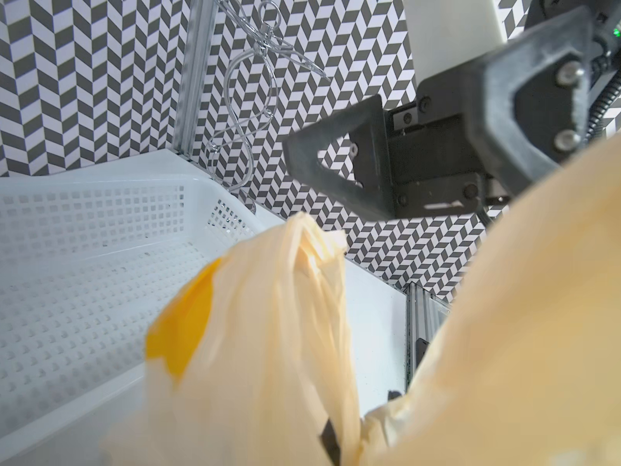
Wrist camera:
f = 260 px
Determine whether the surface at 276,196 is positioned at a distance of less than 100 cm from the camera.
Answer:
yes
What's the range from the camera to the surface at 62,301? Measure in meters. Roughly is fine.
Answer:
0.37 m
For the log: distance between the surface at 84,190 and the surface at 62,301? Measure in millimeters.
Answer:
133 mm
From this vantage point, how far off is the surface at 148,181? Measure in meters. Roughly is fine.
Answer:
0.44 m
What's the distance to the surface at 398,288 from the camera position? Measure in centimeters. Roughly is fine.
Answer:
71 cm
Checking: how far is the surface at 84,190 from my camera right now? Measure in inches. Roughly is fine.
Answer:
15 in
